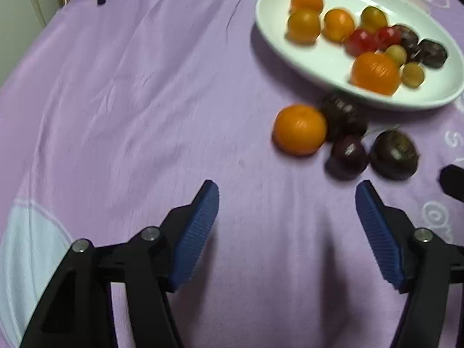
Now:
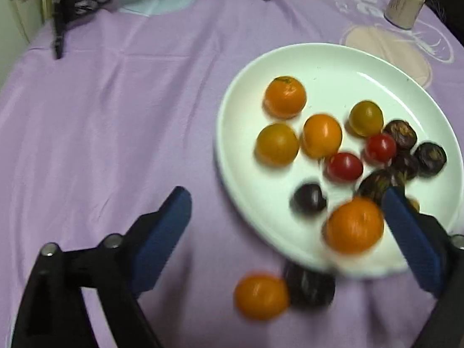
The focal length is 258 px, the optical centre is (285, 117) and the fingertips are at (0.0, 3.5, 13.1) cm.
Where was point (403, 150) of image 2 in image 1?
[407, 41]
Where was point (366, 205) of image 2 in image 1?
[382, 57]
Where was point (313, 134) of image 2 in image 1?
[332, 21]
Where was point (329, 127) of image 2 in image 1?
[344, 17]
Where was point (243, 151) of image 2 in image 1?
[276, 32]
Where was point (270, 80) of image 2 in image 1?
out of view
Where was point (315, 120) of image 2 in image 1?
[333, 13]
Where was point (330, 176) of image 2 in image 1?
[349, 51]
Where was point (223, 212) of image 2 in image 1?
[260, 73]
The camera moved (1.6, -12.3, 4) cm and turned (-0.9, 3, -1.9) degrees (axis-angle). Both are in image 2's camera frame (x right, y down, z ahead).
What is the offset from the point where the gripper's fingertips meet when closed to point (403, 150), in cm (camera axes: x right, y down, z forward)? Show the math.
Match in image 1: (407, 41)
Lens distortion: too large to triangulate
Depth ≈ 23.8 cm
Right of the camera ≈ 11.7 cm
Down from the camera ≈ 3.4 cm
From the fingertips = (right, down, depth) - fingertips = (11.7, 3.4, 23.8) - (0.0, 3.5, 13.1) = (11.7, -0.1, 10.7) cm
Is that point where the fingertips would close? no
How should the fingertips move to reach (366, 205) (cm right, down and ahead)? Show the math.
Match in image 1: (382, 57)
Lens distortion: too large to triangulate
Depth ≈ 17.8 cm
Right of the camera ≈ 6.0 cm
Down from the camera ≈ 6.6 cm
From the fingertips = (right, down, depth) - fingertips = (6.0, 6.6, 17.8) - (0.0, 3.5, 13.1) = (6.0, 3.1, 4.7) cm
Is that point where the fingertips would close? no
